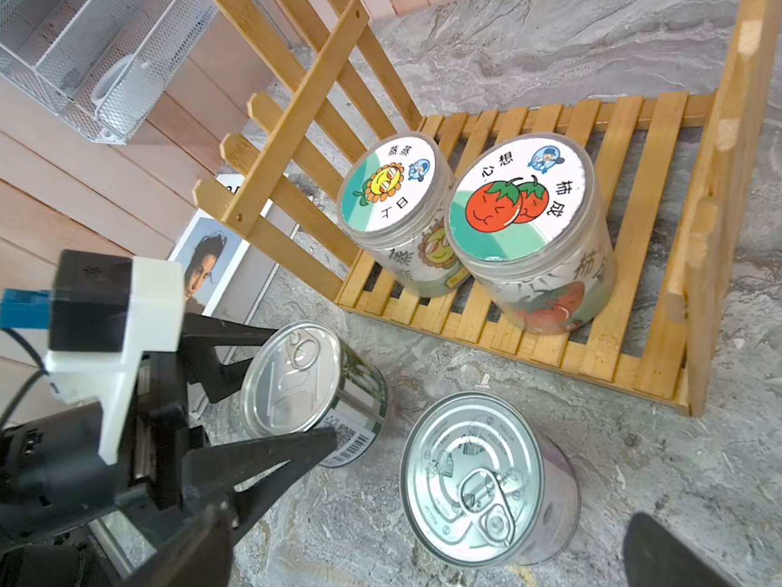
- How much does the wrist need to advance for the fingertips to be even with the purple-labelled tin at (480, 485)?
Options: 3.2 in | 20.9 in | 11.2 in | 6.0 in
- 3.2 in
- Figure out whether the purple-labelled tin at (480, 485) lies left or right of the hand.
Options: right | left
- right
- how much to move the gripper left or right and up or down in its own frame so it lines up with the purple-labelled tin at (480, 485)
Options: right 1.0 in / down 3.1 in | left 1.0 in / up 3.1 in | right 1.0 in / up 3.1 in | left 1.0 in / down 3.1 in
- right 1.0 in / down 3.1 in
